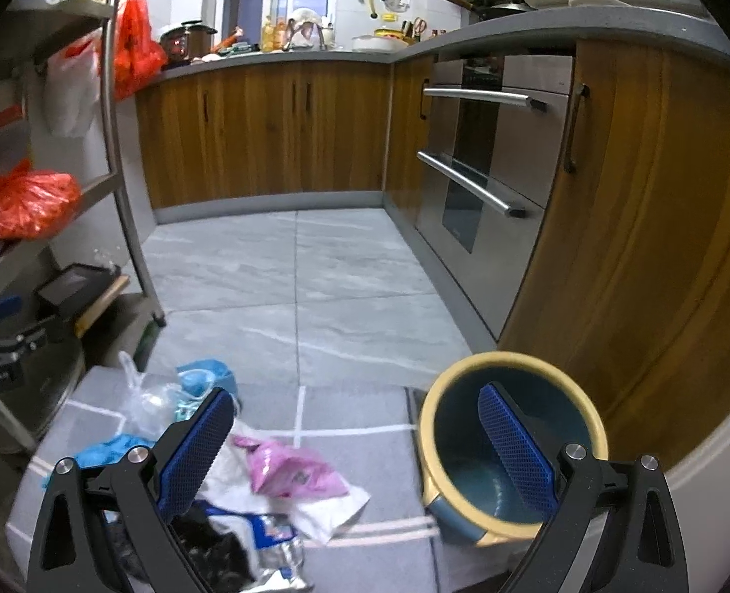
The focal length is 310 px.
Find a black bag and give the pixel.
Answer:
(222,557)

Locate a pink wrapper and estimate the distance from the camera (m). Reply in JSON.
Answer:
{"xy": [287, 472], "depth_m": 0.221}

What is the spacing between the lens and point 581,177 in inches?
13.88

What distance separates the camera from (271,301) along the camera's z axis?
0.887 m

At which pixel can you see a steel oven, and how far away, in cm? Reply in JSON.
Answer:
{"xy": [486, 173], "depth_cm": 61.4}

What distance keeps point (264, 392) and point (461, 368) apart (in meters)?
0.255

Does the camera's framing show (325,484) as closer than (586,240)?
Yes

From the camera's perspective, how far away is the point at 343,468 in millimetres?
293

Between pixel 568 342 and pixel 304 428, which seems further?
pixel 568 342

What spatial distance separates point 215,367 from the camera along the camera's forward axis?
32.7 centimetres

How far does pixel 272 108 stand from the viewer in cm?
113.2

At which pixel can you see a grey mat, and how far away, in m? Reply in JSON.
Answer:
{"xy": [357, 472], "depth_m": 0.290}

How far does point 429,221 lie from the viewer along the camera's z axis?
38.46 inches

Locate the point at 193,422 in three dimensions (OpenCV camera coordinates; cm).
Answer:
(-5.4, 4.0, 8.0)

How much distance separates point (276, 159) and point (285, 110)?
0.786ft

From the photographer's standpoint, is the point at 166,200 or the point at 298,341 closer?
the point at 298,341

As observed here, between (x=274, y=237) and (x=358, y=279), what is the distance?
46.7cm

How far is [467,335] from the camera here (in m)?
0.789

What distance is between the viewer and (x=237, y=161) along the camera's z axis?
124.5cm

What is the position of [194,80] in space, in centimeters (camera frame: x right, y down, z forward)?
(-74.6, -96.7, 94.9)

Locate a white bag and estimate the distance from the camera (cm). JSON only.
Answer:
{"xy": [332, 510], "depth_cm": 23.7}

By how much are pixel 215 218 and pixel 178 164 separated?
35.3 cm
